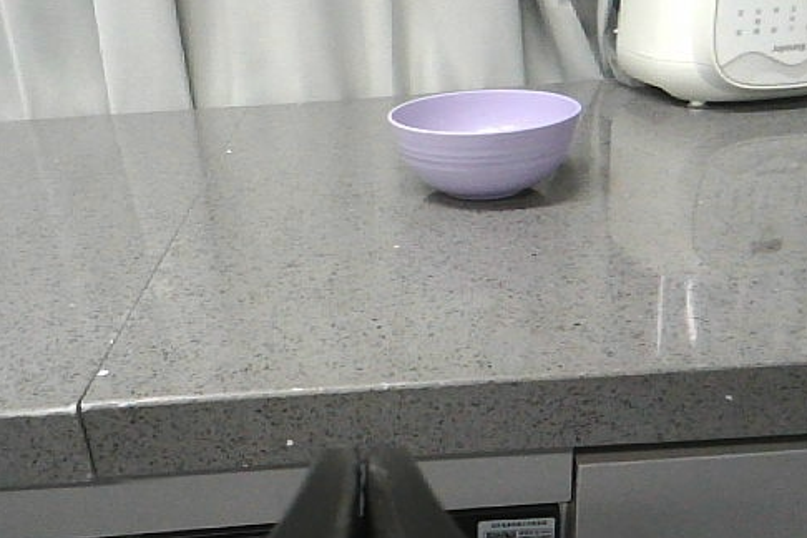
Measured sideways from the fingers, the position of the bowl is 7.7 cm to the right.
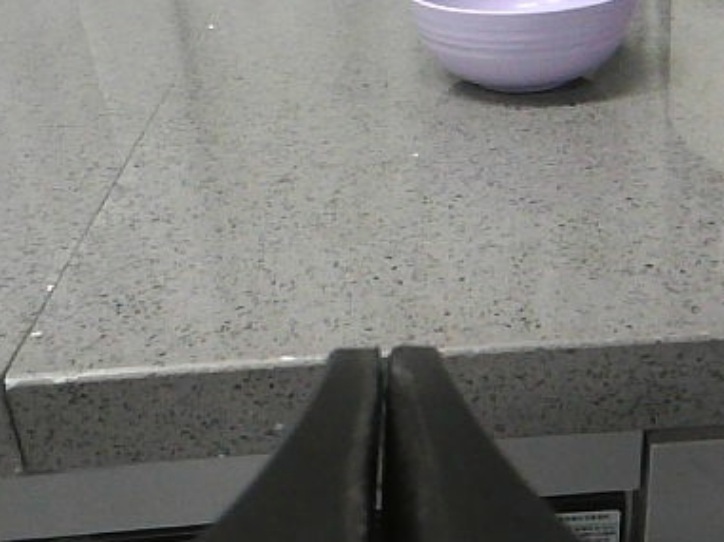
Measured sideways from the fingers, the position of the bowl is 6.9 cm to the right.
